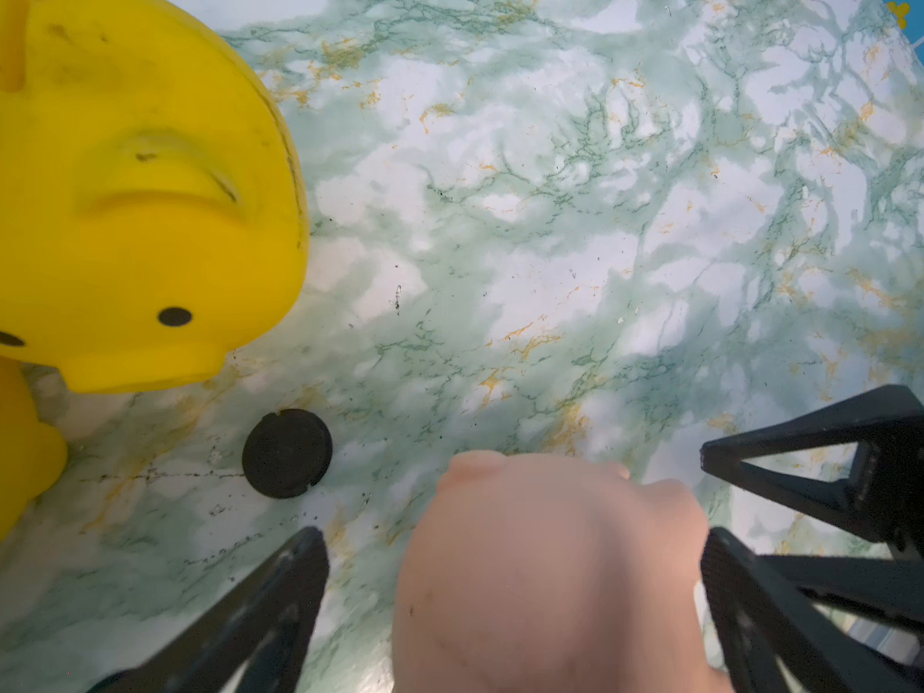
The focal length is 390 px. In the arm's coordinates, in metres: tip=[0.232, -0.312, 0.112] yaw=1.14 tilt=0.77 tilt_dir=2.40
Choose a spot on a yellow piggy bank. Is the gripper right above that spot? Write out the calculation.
Yellow piggy bank: pixel (122, 230)
Spot straight below the gripper: (447, 495)
Error right in the image ≈ -0.092 m
Error up in the image ≈ 0.069 m
Image right, in the arm's axes = (cos(yaw), sin(yaw)) = (cos(1.14), sin(1.14)) = (0.418, 0.909)
Image up, in the arm's axes = (-sin(yaw), cos(yaw)) = (-0.909, 0.418)
Move = error right · image right + error up · image up = -0.092 · (0.418, 0.909) + 0.069 · (-0.909, 0.418) = (-0.101, -0.055) m
Goal = tip + move = (0.232, -0.312) + (-0.101, -0.055) = (0.131, -0.367) m
Length of the move = √((-0.101)² + (-0.055)²) = 0.115 m
Lined up (within 0.02 m)? 0.115 ≥ 0.02, so no
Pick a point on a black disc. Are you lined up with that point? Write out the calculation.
Black disc: pixel (288, 446)
Spot straight below the gripper: (447, 495)
Error right in the image ≈ -0.071 m
Error up in the image ≈ 0.022 m
Image right, in the arm's axes = (cos(yaw), sin(yaw)) = (cos(1.14), sin(1.14)) = (0.418, 0.909)
Image up, in the arm's axes = (-sin(yaw), cos(yaw)) = (-0.909, 0.418)
Move = error right · image right + error up · image up = -0.071 · (0.418, 0.909) + 0.022 · (-0.909, 0.418) = (-0.050, -0.055) m
Goal = tip + move = (0.232, -0.312) + (-0.050, -0.055) = (0.182, -0.367) m
Length of the move = √((-0.050)² + (-0.055)²) = 0.074 m
Lined up (within 0.02 m)? 0.074 ≥ 0.02, so no
